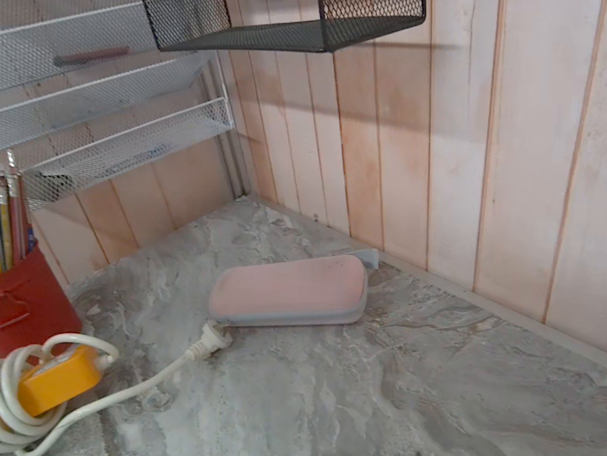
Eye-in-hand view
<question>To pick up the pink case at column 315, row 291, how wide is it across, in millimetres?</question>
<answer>roughly 70 mm</answer>
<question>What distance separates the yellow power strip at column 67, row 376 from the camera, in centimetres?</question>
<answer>roughly 37.8 cm</answer>
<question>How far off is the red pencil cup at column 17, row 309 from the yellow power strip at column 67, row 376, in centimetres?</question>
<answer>roughly 12.5 cm</answer>
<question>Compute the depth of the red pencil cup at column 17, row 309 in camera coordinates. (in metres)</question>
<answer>roughly 0.446 m</answer>
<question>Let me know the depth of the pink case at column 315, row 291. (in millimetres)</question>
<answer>roughly 437 mm</answer>
